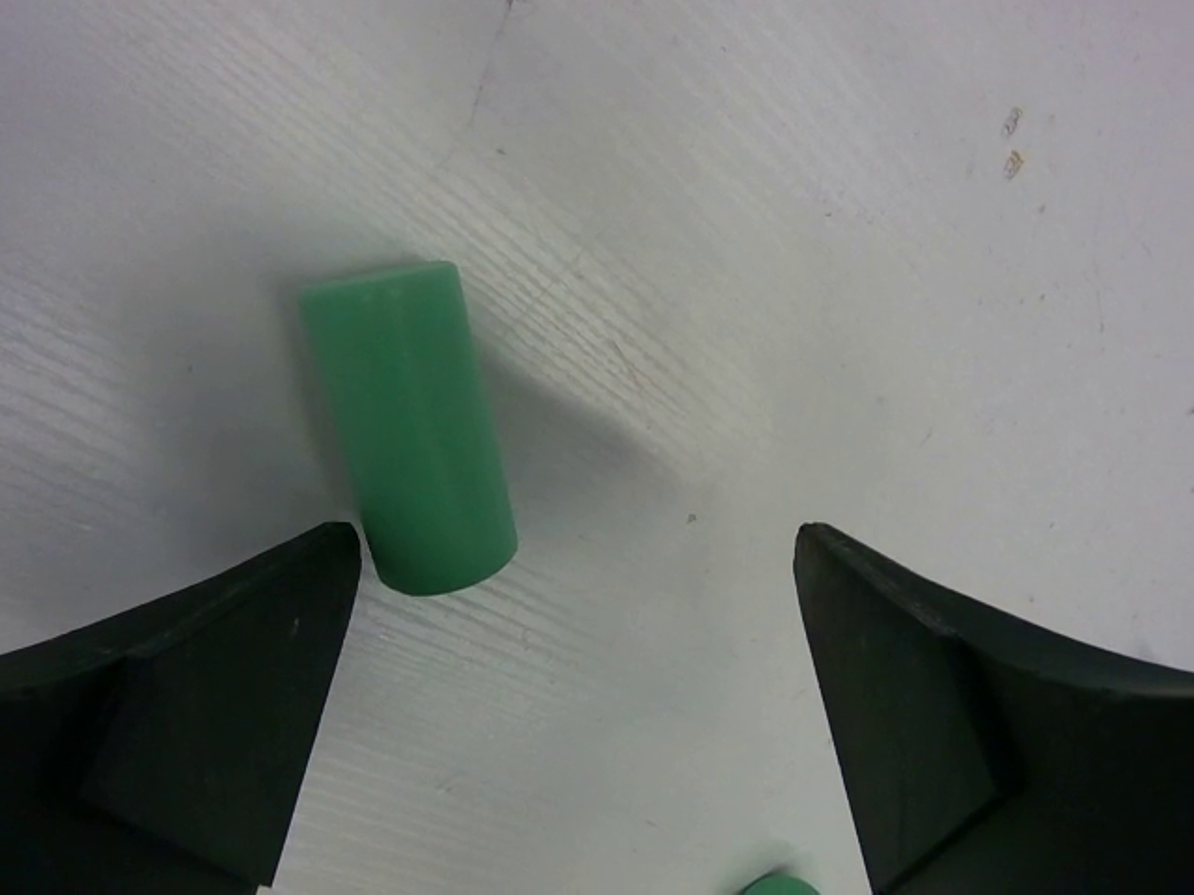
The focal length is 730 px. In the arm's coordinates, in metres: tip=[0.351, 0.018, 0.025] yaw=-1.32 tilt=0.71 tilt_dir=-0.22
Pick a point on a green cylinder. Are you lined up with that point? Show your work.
Green cylinder: at (392, 340)
Spot straight below the gripper: (533, 535)
Error right in the image ≈ -0.032 m
Error up in the image ≈ 0.047 m
Image right, in the arm's axes = (cos(yaw), sin(yaw)) = (cos(-1.32), sin(-1.32)) = (0.248, -0.969)
Image up, in the arm's axes = (-sin(yaw), cos(yaw)) = (0.969, 0.248)
Move = error right × image right + error up × image up = -0.032 × (0.248, -0.969) + 0.047 × (0.969, 0.248) = (0.038, 0.043) m
New position = tip + move = (0.351, 0.018) + (0.038, 0.043) = (0.389, 0.061) m
Length of the move = √(0.038² + 0.043²) = 0.057 m
Lined up (within 0.02 m)? 0.057 ≥ 0.02, so no
